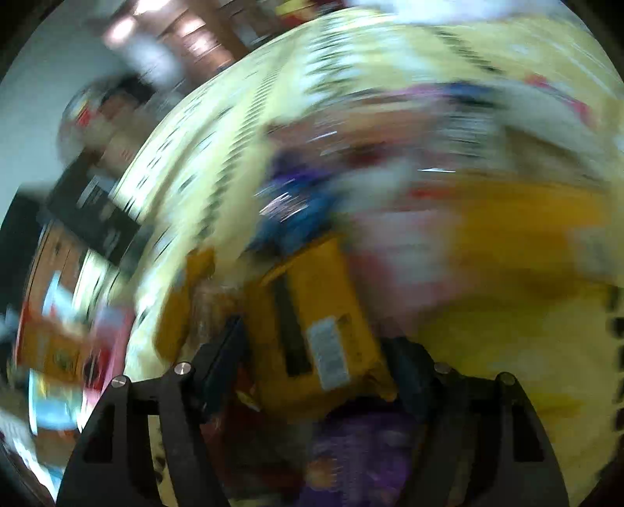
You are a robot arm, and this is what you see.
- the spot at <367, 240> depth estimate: 12.9 cm.
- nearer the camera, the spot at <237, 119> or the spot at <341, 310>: The spot at <341, 310>.
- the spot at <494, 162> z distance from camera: 9.6 cm.
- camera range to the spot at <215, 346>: 8.5 cm.
